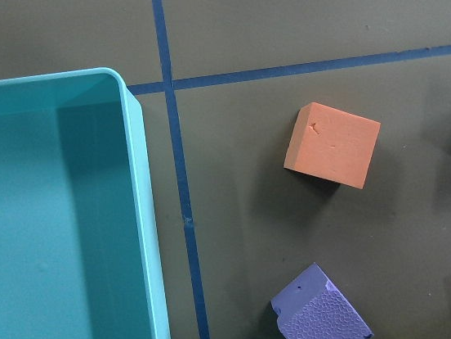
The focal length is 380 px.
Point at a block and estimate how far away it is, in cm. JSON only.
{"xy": [331, 146], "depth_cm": 32.6}
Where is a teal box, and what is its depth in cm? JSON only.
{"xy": [72, 268], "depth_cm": 36.6}
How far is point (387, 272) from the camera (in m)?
0.389
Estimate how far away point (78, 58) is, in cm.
36.9
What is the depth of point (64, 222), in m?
0.365
